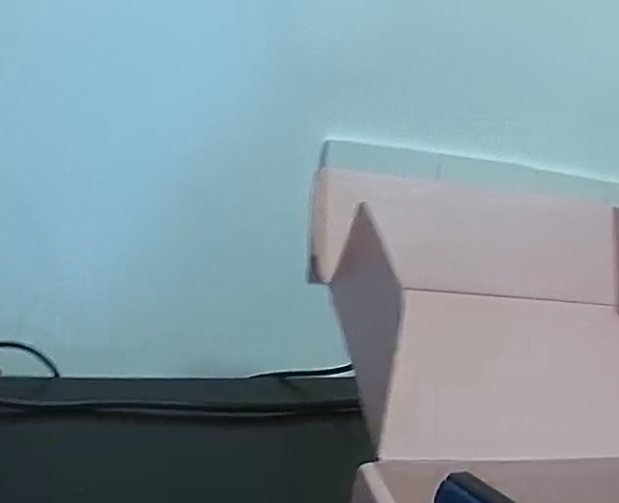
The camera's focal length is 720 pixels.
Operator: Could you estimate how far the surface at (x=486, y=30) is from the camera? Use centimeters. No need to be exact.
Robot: Around 50 cm.
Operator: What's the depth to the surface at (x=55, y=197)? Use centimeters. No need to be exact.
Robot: Around 42 cm.
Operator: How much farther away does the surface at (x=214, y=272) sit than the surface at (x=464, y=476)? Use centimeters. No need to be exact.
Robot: Around 33 cm.
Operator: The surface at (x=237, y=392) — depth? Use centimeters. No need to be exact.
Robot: Around 43 cm.
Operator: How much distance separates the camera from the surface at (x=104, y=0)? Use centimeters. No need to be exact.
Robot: Around 41 cm.
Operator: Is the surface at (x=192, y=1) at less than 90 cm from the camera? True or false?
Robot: True.
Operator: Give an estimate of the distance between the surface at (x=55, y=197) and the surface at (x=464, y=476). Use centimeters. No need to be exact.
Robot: Around 35 cm.
